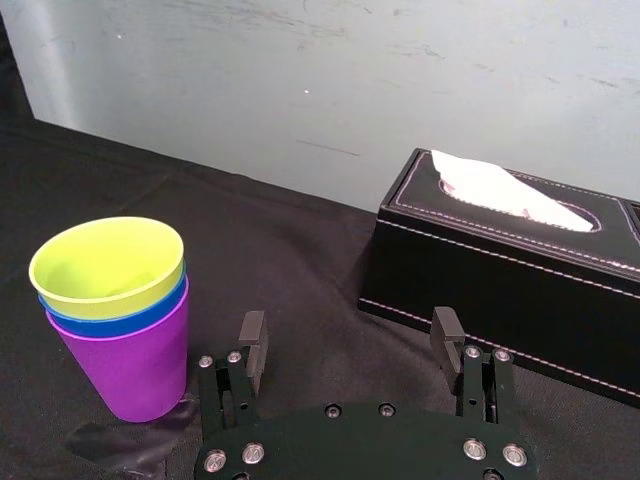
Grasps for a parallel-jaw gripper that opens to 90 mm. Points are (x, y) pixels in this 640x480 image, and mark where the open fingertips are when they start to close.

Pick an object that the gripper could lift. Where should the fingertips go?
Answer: [[20, 330], [207, 279]]

